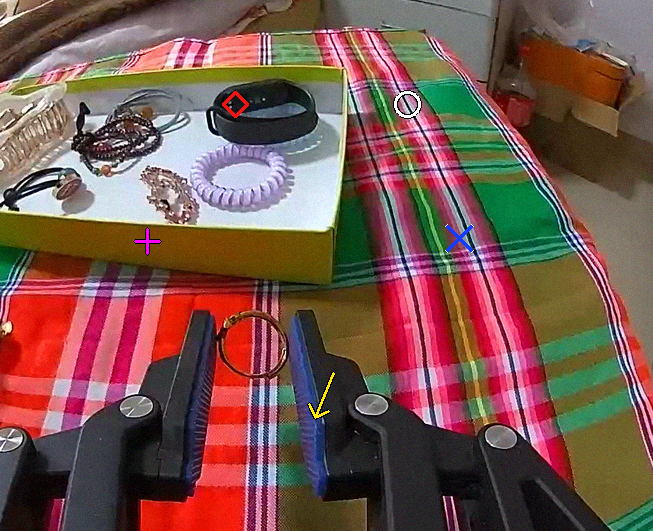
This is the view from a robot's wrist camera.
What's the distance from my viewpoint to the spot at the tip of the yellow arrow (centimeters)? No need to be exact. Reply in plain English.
The spot at the tip of the yellow arrow lies at roughly 8 cm from the camera.
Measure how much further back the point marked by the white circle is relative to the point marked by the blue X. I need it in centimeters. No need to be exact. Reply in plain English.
The point marked by the white circle is farther from the camera than the point marked by the blue X by 8 cm.
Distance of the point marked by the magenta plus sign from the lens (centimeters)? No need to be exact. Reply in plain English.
The distance from the camera to the point marked by the magenta plus sign comes out to 17 cm.
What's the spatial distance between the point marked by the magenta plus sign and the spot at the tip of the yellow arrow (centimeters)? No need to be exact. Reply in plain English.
The segment joining the point marked by the magenta plus sign and the spot at the tip of the yellow arrow has a length of 13 cm.
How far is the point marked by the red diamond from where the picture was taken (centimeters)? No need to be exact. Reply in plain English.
Relative to the camera, the point marked by the red diamond sits at a depth of 25 cm.
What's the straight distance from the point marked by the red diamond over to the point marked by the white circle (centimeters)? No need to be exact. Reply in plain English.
The point marked by the red diamond and the point marked by the white circle sit about 12 cm from each other.
